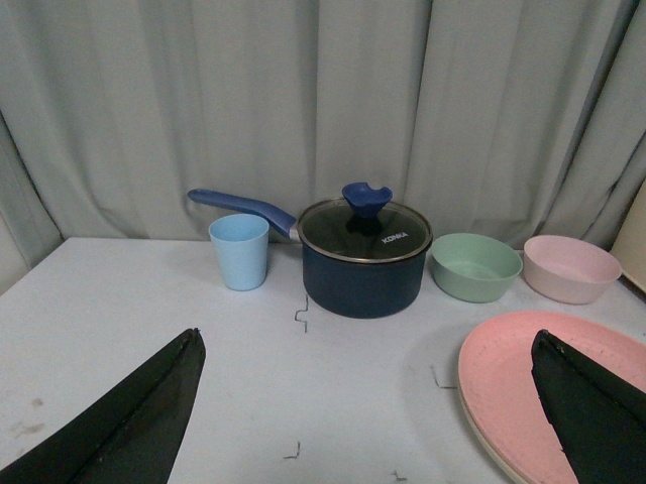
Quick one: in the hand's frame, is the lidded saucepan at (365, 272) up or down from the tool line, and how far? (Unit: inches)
Shift 7 in down.
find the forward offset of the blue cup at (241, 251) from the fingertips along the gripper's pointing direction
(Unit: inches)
14 in.
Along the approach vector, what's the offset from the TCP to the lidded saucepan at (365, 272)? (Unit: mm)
303 mm along the approach axis.
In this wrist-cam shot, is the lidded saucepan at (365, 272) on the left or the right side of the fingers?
It's right for the lidded saucepan at (365, 272).
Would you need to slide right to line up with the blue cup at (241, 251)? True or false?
false
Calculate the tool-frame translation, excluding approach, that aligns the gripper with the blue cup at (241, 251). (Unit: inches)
It's 4 in left and 7 in down in the gripper's frame.
